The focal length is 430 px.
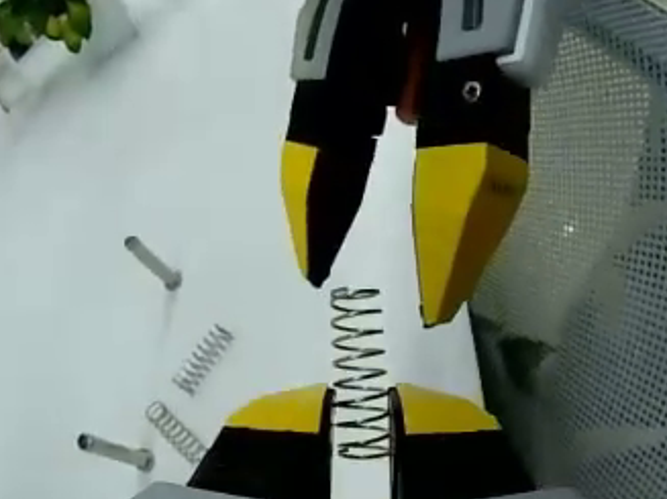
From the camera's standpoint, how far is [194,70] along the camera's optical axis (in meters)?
0.519

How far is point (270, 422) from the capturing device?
0.294 ft

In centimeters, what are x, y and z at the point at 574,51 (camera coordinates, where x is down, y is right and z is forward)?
(-9.9, 12.4, 18.1)

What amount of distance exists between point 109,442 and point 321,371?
141 millimetres

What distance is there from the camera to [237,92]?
452 millimetres

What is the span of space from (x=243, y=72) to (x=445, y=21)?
0.428 metres

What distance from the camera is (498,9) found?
8.7 cm

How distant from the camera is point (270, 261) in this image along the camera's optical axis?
31.0 cm

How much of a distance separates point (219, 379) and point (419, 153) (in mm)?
220

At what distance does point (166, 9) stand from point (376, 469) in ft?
2.896

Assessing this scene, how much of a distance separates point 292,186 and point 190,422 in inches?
7.69

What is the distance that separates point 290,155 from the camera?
0.146 meters

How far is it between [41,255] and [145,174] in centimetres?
15.7

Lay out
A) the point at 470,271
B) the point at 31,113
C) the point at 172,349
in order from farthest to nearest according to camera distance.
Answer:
the point at 31,113
the point at 172,349
the point at 470,271

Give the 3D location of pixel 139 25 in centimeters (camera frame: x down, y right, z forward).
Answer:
(-44.0, -40.9, 73.6)

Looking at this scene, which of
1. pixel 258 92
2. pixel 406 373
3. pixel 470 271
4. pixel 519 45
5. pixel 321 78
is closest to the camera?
pixel 519 45

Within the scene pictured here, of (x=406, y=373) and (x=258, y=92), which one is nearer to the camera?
(x=406, y=373)

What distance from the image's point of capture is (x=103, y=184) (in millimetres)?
436

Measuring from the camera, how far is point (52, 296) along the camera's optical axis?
362mm

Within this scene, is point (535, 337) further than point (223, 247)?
No

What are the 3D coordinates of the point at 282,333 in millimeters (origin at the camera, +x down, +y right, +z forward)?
(54, -33, 276)

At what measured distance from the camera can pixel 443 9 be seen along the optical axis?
9.8 centimetres

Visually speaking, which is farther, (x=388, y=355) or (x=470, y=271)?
(x=388, y=355)
